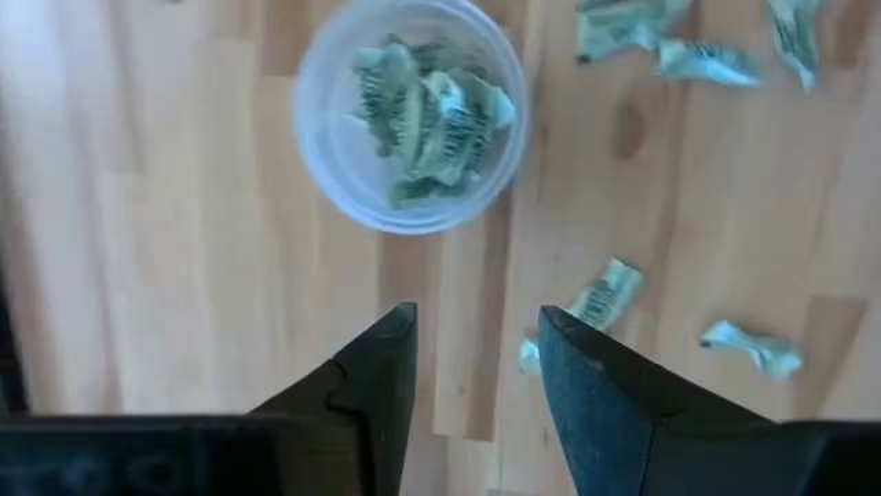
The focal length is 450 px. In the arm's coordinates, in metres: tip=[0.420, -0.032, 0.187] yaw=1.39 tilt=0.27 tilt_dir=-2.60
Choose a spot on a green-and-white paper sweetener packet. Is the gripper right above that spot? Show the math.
Green-and-white paper sweetener packet: at (690, 59)
Going straight down, the gripper lands at: (511, 240)
Gap right in the picture ≈ 0.098 m
Gap up in the picture ≈ 0.105 m
Picture right, in the arm's axes = (cos(yaw), sin(yaw)) = (cos(1.39), sin(1.39)) = (0.180, 0.984)
Picture up, in the arm's axes = (-sin(yaw), cos(yaw)) = (-0.984, 0.180)
Move = gap right × picture right + gap up × picture up = 0.098 × (0.180, 0.984) + 0.105 × (-0.984, 0.180) = (-0.086, 0.115) m
Goal = tip + move = (0.420, -0.032) + (-0.086, 0.115) = (0.334, 0.083) m
Length of the move = √((-0.086)² + 0.115²) = 0.144 m
Lined up (within 0.02 m)? 0.144 ≥ 0.02, so no
